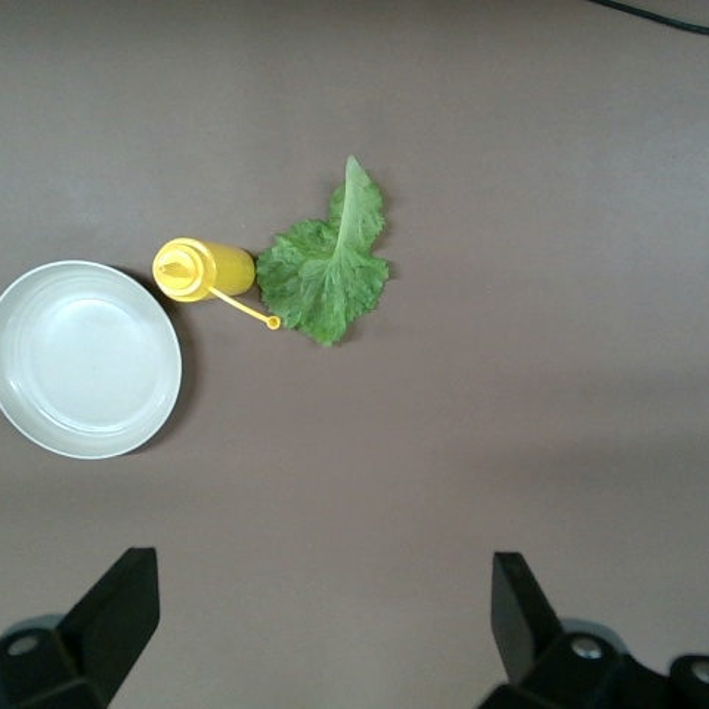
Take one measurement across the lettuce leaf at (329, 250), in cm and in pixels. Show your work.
Actual size: about 10.6 cm
Edge pixels: (299, 222), (378, 297)
Apparent size = sqrt((378 - 299)^2 + (297 - 222)^2) = 109 px
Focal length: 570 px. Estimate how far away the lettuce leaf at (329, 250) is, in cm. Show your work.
Distance = focal length * actual size / apparent size = 570 * 10.6 / 109 = 55.4 cm
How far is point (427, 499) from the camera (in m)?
0.596
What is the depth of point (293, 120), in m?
0.542
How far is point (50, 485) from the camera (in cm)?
60.6
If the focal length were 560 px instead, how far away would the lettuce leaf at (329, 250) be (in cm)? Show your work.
Distance = focal length * actual size / apparent size = 560 * 10.6 / 109 = 54.5 cm
